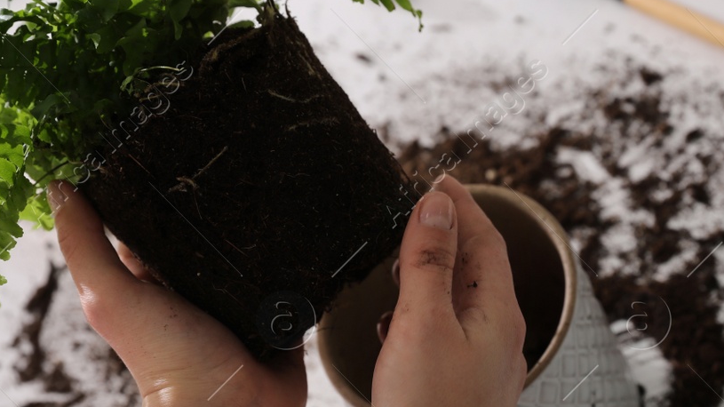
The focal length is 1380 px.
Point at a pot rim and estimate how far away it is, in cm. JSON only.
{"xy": [567, 297], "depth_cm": 55.4}
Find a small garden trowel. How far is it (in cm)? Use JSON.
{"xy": [672, 12], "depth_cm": 72.6}
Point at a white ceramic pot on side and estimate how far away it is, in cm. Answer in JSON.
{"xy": [558, 382], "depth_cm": 55.7}
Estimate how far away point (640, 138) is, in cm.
70.3
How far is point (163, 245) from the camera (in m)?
0.542
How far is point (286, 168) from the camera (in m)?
0.531
